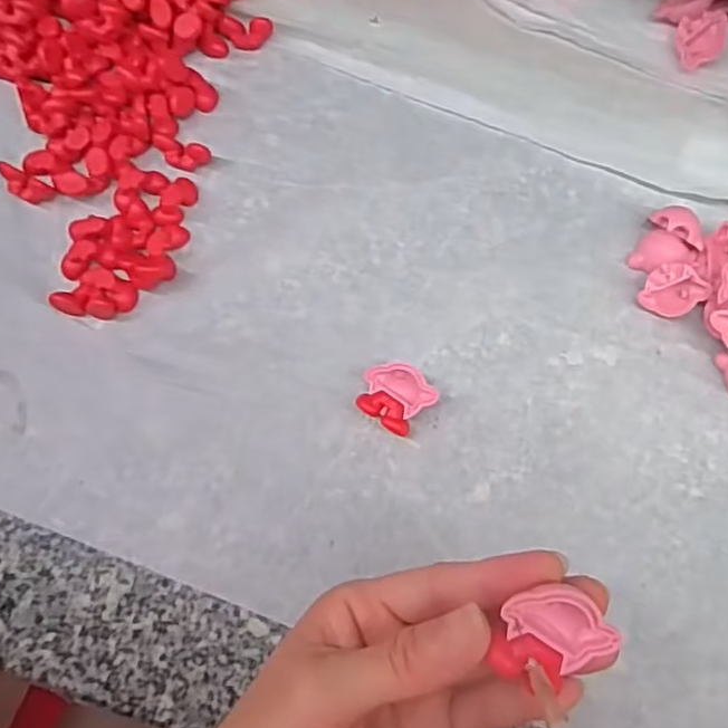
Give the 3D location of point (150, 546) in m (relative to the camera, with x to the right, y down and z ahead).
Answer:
(-0.103, 0.091, 0.367)

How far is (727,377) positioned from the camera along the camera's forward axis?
0.353 meters

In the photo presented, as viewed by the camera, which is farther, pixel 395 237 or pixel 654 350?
pixel 395 237

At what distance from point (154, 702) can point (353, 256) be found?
246 mm

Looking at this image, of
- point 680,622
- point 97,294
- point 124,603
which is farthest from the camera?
point 97,294

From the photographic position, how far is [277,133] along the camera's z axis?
43.1 cm

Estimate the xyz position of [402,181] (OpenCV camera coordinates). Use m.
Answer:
(0.025, -0.105, 0.411)

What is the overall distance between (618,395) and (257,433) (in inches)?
7.54

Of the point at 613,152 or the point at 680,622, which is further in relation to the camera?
the point at 613,152

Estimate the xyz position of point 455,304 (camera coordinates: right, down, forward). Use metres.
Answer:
(0.052, -0.033, 0.386)

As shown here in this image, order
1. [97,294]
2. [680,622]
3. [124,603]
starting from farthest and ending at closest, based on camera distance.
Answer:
[97,294], [124,603], [680,622]

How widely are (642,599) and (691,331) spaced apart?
14.7cm

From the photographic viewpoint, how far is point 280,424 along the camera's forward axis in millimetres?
374

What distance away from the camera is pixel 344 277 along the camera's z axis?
39.9cm

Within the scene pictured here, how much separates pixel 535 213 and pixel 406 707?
0.893 feet

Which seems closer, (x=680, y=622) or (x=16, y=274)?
(x=680, y=622)

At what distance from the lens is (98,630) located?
359mm

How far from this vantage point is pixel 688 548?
33.5 centimetres

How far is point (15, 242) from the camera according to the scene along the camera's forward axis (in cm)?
42.1

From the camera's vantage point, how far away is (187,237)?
1.357ft

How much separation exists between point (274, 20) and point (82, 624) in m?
0.350

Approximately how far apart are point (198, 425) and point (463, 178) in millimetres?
203

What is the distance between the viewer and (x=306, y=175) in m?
0.418
